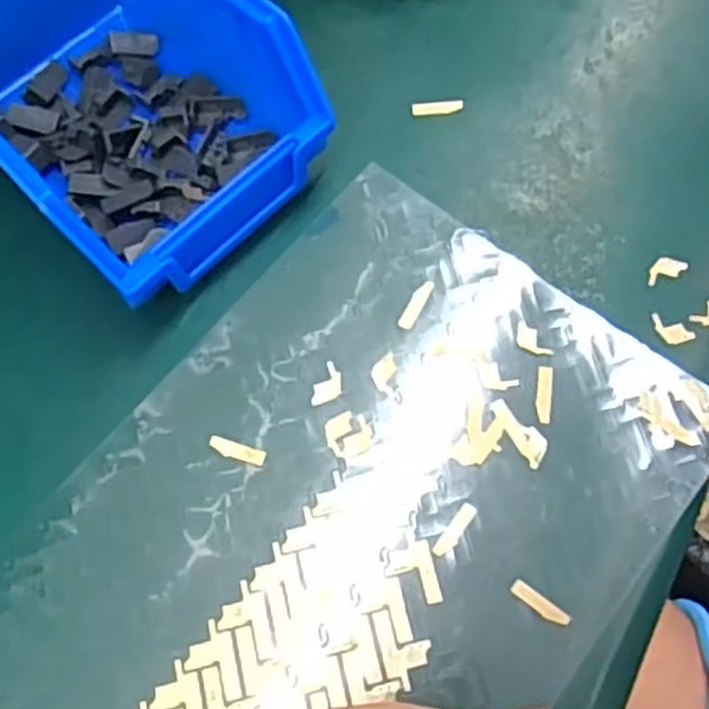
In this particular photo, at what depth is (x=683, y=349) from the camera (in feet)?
1.072

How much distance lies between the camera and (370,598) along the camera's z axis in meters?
0.298

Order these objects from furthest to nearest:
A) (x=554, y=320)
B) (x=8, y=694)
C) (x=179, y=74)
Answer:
(x=179, y=74)
(x=554, y=320)
(x=8, y=694)

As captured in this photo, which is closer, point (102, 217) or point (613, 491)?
point (613, 491)

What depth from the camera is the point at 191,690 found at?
0.953 ft

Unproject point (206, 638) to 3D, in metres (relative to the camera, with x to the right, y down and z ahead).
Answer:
(-0.050, 0.098, 0.295)

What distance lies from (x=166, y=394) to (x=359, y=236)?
0.100 m

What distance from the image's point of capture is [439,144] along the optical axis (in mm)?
365

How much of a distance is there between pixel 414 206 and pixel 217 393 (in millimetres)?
112

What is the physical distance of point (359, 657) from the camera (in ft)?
0.956

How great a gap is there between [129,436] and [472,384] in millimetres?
130

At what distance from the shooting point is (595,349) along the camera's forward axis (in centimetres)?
32.6

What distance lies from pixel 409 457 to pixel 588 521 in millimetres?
68

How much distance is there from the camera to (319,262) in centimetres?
34.6

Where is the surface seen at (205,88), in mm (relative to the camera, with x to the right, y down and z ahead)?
(-63, -114, 366)

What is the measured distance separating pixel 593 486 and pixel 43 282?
0.738 ft

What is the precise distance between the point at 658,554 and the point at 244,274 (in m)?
0.189

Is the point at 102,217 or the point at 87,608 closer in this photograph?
the point at 87,608

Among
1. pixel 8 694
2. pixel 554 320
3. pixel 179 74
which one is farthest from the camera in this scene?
pixel 179 74

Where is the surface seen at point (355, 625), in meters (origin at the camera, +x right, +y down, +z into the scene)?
(0.000, 0.094, 0.295)

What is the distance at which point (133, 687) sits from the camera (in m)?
0.291

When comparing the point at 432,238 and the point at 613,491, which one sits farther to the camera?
the point at 432,238

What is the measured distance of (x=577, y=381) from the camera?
12.65 inches
